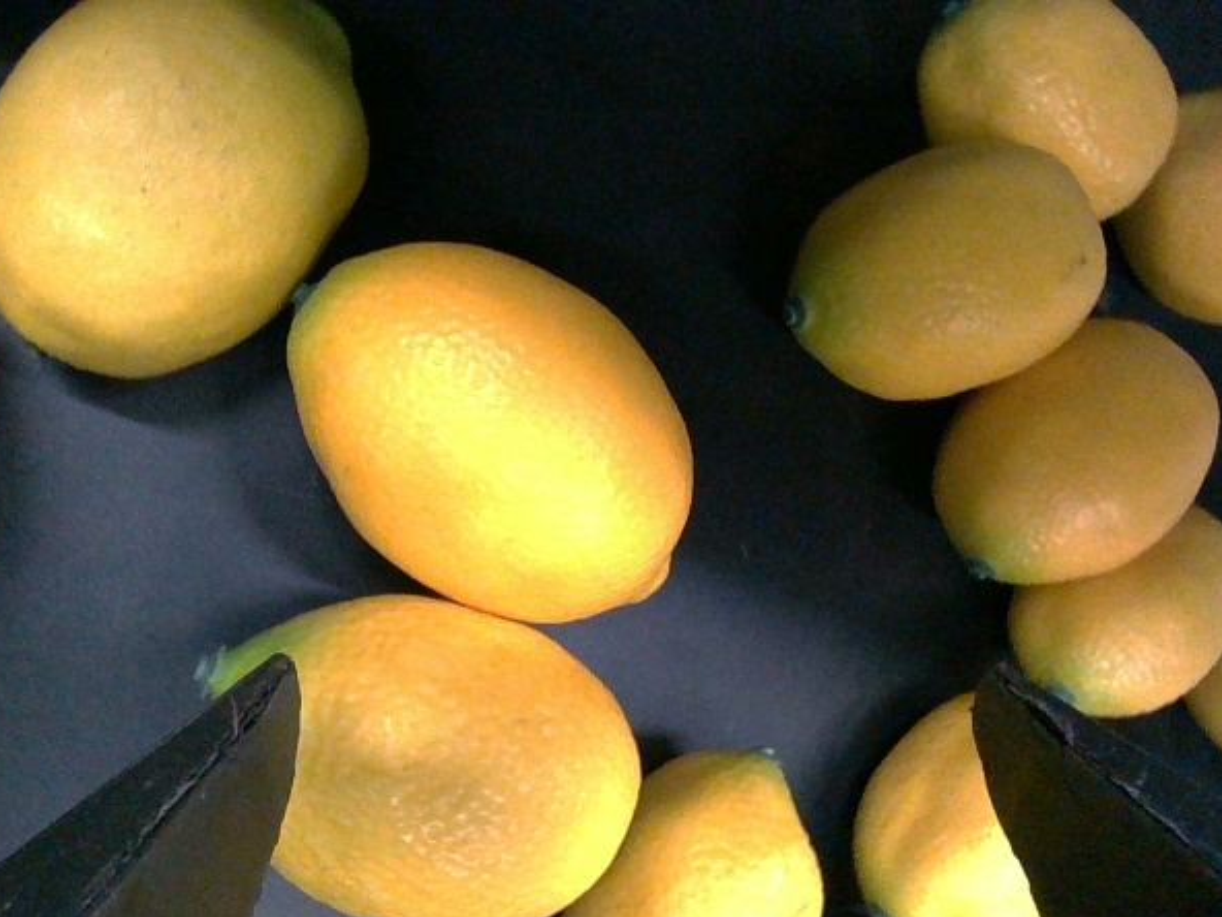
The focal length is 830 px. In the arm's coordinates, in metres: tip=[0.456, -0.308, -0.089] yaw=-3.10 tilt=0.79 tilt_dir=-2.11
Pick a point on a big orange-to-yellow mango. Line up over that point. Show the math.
Big orange-to-yellow mango: pixel (488, 434)
Spot straight below the gripper: (470, 660)
Gap right in the picture ≈ -0.003 m
Gap up in the picture ≈ 0.038 m
Picture right, in the arm's axes = (cos(yaw), sin(yaw)) = (cos(-3.10), sin(-3.10)) = (-0.999, -0.042)
Picture up, in the arm's axes = (-sin(yaw), cos(yaw)) = (0.042, -0.999)
Move = gap right × picture right + gap up × picture up = -0.003 × (-0.999, -0.042) + 0.038 × (0.042, -0.999) = (0.005, -0.038) m
New position = tip + move = (0.456, -0.308) + (0.005, -0.038) = (0.461, -0.346) m
Distance to move = √(0.005² + (-0.038)²) = 0.038 m
Lined up before moving (within 0.02 m)? 0.038 ≥ 0.02, so no
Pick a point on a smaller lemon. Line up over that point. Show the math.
Smaller lemon: pixel (950, 271)
Spot straight below the gripper: (470, 660)
Gap right in the picture ≈ 0.108 m
Gap up in the picture ≈ 0.087 m
Picture right, in the arm's axes = (cos(yaw), sin(yaw)) = (cos(-3.10), sin(-3.10)) = (-0.999, -0.042)
Picture up, in the arm's axes = (-sin(yaw), cos(yaw)) = (0.042, -0.999)
Move = gap right × picture right + gap up × picture up = 0.108 × (-0.999, -0.042) + 0.087 × (0.042, -0.999) = (-0.104, -0.091) m
New position = tip + move = (0.456, -0.308) + (-0.104, -0.091) = (0.352, -0.399) m
Distance to move = √((-0.104)² + (-0.091)²) = 0.138 m
Lined up before moving (within 0.02 m)? 0.138 ≥ 0.02, so no
